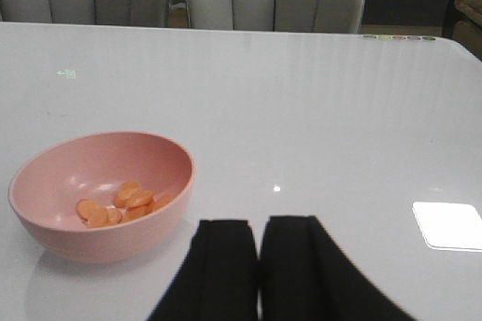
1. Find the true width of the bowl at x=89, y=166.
12.8 centimetres
